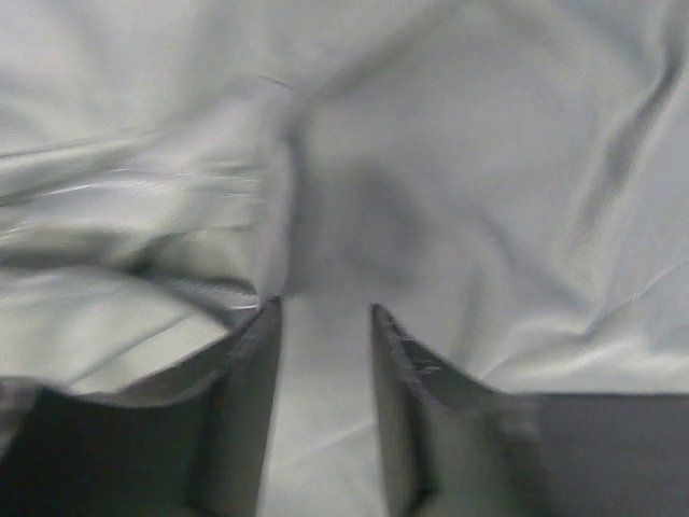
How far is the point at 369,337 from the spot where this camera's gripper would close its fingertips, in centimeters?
4.6

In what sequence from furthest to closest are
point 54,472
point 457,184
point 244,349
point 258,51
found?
point 457,184 → point 258,51 → point 244,349 → point 54,472

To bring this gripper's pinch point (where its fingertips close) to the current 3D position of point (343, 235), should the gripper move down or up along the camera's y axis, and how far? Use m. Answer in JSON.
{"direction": "up", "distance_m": 0.028}

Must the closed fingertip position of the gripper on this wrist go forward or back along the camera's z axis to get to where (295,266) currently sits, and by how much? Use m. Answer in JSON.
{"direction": "forward", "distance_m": 0.024}

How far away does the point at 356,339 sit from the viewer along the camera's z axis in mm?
187

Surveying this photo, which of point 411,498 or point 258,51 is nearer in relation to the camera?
point 411,498

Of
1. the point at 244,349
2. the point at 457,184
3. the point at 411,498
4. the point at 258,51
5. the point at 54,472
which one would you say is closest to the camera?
the point at 54,472

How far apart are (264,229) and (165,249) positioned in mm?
39

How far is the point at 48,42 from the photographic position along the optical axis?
137mm

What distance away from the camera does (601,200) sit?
7.07 inches

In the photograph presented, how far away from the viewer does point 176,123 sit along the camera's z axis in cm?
15.0

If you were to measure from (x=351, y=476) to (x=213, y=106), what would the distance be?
0.602ft

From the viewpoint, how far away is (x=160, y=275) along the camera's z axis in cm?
16.9

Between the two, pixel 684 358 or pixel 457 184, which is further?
pixel 684 358

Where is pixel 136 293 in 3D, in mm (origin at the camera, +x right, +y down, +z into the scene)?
(-82, 13, 166)

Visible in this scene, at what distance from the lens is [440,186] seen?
17.0cm

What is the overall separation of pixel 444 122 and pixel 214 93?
0.086 meters

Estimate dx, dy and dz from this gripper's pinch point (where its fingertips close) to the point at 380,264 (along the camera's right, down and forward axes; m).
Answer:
(0.022, -0.016, 0.028)

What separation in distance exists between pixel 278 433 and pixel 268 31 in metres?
0.170

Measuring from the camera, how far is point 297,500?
213 mm

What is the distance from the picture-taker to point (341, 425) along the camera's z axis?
0.663ft

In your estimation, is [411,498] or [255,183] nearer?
[411,498]

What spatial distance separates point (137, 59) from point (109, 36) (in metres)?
0.011

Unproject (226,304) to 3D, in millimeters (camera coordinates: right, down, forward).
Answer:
(-48, 18, 175)

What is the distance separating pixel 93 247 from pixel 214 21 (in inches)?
3.68

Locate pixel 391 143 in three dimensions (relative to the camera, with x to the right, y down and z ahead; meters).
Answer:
(0.019, -0.045, 0.162)

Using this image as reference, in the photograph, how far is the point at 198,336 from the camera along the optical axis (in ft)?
0.582
